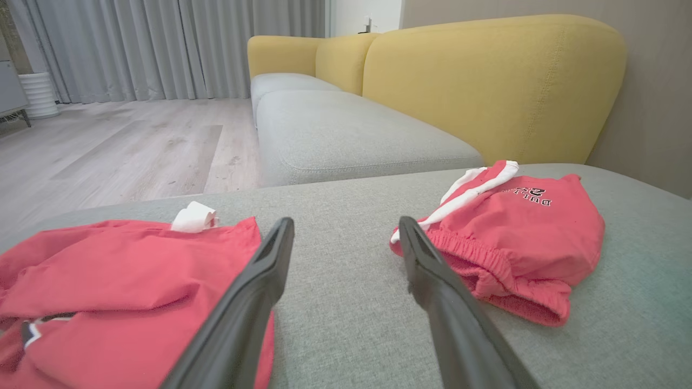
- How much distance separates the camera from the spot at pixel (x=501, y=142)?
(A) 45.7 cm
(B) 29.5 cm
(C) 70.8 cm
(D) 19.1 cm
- (C) 70.8 cm
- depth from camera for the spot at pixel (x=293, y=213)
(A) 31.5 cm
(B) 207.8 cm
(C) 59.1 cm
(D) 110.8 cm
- (A) 31.5 cm
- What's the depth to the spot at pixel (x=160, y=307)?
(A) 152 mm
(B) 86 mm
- (A) 152 mm
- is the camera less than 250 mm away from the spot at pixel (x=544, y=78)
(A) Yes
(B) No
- (B) No
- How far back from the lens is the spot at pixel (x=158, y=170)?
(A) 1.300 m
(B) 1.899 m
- (A) 1.300 m
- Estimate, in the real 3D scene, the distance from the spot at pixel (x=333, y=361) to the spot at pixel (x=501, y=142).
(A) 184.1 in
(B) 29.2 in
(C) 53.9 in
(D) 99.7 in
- (B) 29.2 in
